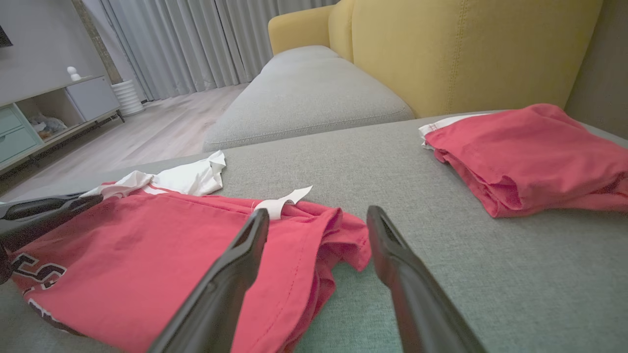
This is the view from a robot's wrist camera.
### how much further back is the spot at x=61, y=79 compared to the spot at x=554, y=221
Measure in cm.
202.1 centimetres

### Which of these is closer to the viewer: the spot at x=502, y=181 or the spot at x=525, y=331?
the spot at x=525, y=331

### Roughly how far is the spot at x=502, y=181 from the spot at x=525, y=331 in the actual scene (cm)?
10.8 centimetres

